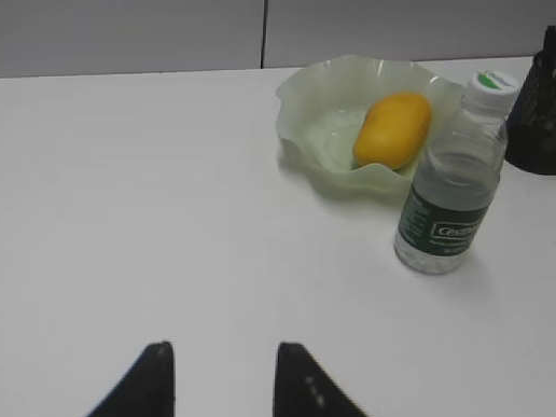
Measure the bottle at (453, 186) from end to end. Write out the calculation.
Actual size ≈ 17.0 cm
Edge pixels: (421, 271), (497, 71)
Apparent size = sqrt((497 - 421)^2 + (271 - 71)^2) = 214 px
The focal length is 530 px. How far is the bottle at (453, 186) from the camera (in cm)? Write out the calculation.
Distance = focal length * actual size / apparent size = 530 * 17.0 / 214 = 42.1 cm
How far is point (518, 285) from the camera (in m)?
0.45
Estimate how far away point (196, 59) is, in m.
0.69
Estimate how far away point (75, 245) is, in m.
0.49
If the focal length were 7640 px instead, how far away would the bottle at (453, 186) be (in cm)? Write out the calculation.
Distance = focal length * actual size / apparent size = 7640 * 17.0 / 214 = 606.9 cm
